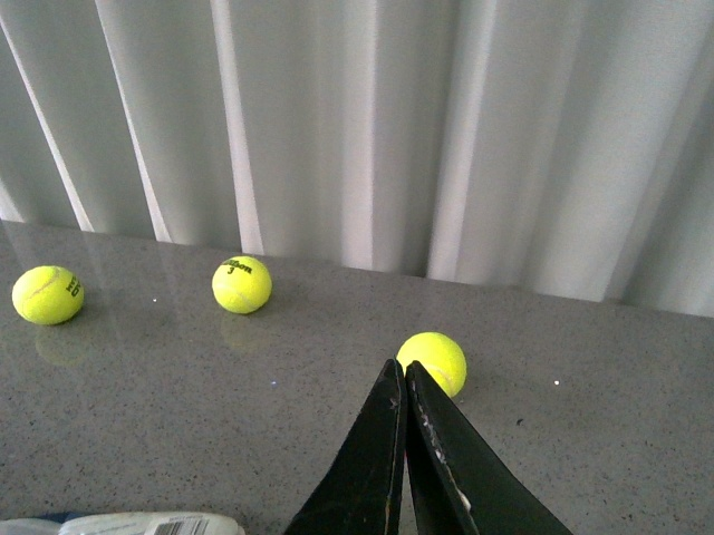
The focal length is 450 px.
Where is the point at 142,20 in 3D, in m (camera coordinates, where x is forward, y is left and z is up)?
(0.506, 0.248, 0.291)

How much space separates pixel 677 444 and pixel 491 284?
0.285m

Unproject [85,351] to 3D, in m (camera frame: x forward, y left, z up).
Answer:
(0.485, 0.300, -0.087)

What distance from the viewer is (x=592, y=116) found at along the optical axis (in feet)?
1.592

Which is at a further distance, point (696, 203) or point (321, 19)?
point (696, 203)

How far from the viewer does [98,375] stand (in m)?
0.455

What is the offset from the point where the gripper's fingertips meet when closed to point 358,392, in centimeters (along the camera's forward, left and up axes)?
(34.4, 0.7, -9.8)

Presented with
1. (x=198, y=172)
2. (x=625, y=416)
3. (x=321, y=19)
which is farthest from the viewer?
(x=198, y=172)

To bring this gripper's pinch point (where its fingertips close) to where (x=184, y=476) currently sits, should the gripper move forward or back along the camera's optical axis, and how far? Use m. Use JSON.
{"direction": "forward", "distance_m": 0.263}

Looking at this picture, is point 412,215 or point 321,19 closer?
point 321,19

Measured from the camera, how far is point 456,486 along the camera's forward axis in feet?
0.209

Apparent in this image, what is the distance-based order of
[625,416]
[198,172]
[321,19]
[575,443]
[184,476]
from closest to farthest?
[184,476] → [575,443] → [625,416] → [321,19] → [198,172]

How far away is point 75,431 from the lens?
397mm

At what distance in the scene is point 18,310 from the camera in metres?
0.487

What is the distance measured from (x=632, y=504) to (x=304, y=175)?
50.1cm

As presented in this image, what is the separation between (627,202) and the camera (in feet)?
1.685

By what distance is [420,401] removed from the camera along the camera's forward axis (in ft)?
0.272

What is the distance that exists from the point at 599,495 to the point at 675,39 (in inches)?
16.65

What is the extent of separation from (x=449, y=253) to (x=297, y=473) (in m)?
0.346

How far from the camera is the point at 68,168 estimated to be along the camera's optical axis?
63.2 cm

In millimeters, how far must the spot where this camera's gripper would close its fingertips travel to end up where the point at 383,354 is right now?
399

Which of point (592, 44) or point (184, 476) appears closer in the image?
point (184, 476)

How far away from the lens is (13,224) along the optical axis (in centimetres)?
72.8

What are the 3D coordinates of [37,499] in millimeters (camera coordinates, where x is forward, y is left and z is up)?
(342, 249, -177)

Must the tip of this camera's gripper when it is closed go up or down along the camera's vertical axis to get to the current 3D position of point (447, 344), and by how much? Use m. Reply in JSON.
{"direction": "down", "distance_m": 0.045}

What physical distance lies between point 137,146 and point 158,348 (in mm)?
273

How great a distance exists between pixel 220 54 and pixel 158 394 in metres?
0.375
